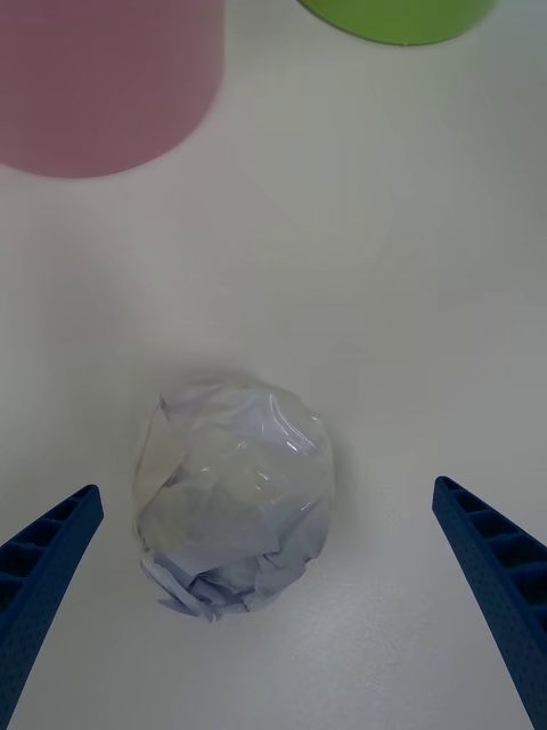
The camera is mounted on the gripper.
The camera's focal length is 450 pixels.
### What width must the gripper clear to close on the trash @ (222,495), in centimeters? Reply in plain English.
The true width of the trash @ (222,495) is 6.3 centimeters.

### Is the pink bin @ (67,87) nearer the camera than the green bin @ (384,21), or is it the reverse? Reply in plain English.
For the pink bin @ (67,87) versus the green bin @ (384,21), closer to the camera is the pink bin.

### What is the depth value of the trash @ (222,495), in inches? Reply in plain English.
From where the picture was taken, the trash @ (222,495) is about 5.0 inches away.

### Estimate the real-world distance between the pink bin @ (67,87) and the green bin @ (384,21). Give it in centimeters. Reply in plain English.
The straight-line distance between the pink bin @ (67,87) and the green bin @ (384,21) is 17.8 centimeters.

